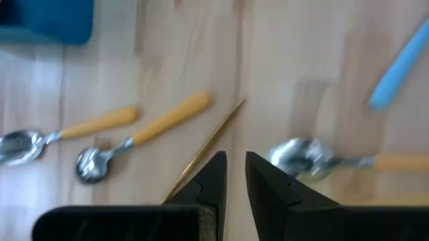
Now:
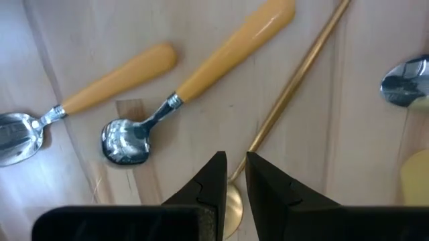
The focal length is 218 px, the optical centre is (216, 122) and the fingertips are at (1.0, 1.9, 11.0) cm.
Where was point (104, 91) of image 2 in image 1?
[89, 127]
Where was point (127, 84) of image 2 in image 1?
[104, 126]
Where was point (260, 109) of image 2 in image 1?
[185, 157]
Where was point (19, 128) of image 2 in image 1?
[28, 141]
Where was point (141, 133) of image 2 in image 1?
[104, 161]
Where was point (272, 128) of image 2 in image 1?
[195, 167]
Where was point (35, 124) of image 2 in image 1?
[39, 140]
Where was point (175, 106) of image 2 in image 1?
[129, 146]
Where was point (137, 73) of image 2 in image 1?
[111, 120]
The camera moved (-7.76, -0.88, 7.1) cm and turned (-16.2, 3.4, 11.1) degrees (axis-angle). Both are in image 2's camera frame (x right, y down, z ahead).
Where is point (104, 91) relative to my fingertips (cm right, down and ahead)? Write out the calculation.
Same point in image 1: (89, 127)
Lens distortion: small
With the camera's turn undone = (89, 127) rotated by (16.2, -3.4, -11.1) degrees = (66, 91)
Shift in x = 66 - 104 = -38 px
Pixels from centre = 66 - 216 = -150 px
Depth = (focal length · move right - pixels from centre · move ahead) / shift = (218 · (-7.76) - (-150) · 7.1) / (-38) = (-1691.68 - (-1065)) / (-38) = -626.68 / (-38) = 16.5 cm
Right of the camera = (x - centre x) · depth / focal length = (104 - 216) · 16.5 / 218 = -8.5 cm
Down from the camera = (y - centre y) · depth / focal length = (91 - 122) · 16.5 / 218 = -2.3 cm
From the fingertips = (right, down, depth) - fingertips = (-8.5, -2.3, 16.5) - (1.0, 1.9, 11.0) = (-9.5, -4.2, 5.5) cm
Would closing now pinch that exact spot? no
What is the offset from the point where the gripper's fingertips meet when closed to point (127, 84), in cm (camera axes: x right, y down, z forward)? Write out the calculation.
Same point in image 1: (104, 126)
Lens distortion: small
With the camera's turn undone = (104, 126) rotated by (16.2, -3.4, -11.1) degrees = (81, 87)
Shift in x = 81 - 127 = -46 px
Pixels from centre = 81 - 216 = -135 px
Depth = (focal length · move right - pixels from centre · move ahead) / shift = (218 · (-7.76) - (-135) · 7.1) / (-46) = (-1691.68 - (-958.5)) / (-46) = -733.18 / (-46) = 15.9 cm
Right of the camera = (x - centre x) · depth / focal length = (127 - 216) · 15.9 / 218 = -6.5 cm
Down from the camera = (y - centre y) · depth / focal length = (84 - 122) · 15.9 / 218 = -2.8 cm
From the fingertips = (right, down, depth) - fingertips = (-6.5, -2.8, 15.9) - (1.0, 1.9, 11.0) = (-7.5, -4.7, 4.9) cm
Would closing now pinch that exact spot? no
